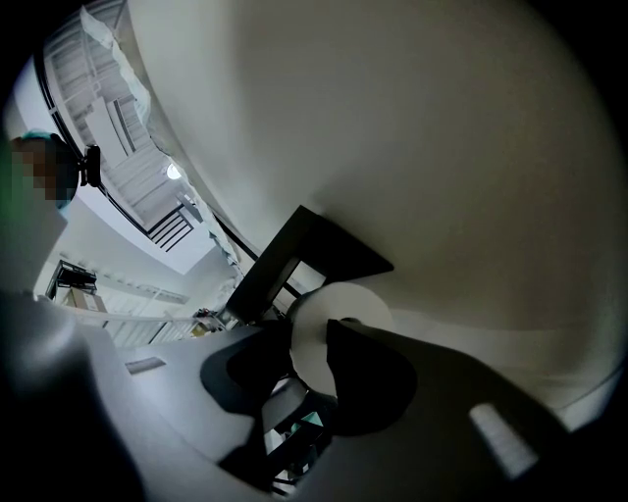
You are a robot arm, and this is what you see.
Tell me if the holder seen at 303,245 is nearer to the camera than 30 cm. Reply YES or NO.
YES
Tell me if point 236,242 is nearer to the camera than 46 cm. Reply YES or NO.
NO
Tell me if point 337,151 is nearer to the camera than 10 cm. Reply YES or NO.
YES
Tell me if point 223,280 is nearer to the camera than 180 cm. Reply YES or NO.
NO
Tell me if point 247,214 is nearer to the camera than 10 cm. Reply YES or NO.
NO
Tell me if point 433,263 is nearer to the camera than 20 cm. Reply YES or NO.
YES
